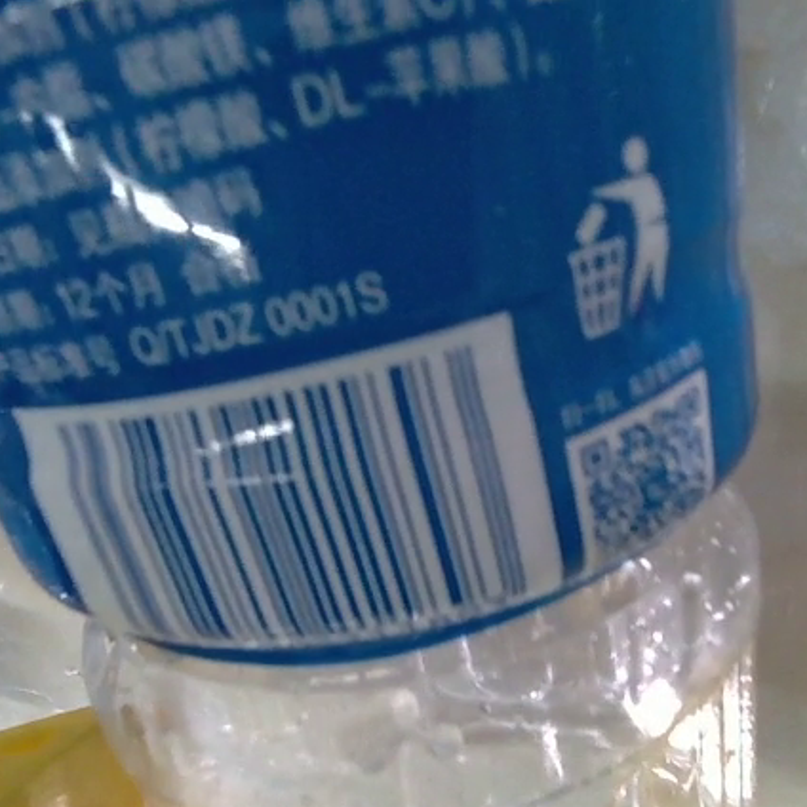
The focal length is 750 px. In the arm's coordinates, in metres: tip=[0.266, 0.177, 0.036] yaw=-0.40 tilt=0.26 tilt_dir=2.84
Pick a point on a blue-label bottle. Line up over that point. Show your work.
Blue-label bottle: pixel (341, 337)
Where the gripper would land: (481, 742)
Gap right in the picture ≈ -0.004 m
Gap up in the picture ≈ 0.059 m
Picture right, in the arm's axes = (cos(yaw), sin(yaw)) = (cos(-0.40), sin(-0.40)) = (0.921, -0.389)
Picture up, in the arm's axes = (-sin(yaw), cos(yaw)) = (0.389, 0.921)
Move = gap right × picture right + gap up × picture up = -0.004 × (0.921, -0.389) + 0.059 × (0.389, 0.921) = (0.019, 0.056) m
Goal = tip + move = (0.266, 0.177) + (0.019, 0.056) = (0.285, 0.233) m
Length of the move = √(0.019² + 0.056²) = 0.059 m
Lined up to begin with (within 0.02 m)? 0.059 ≥ 0.02, so no
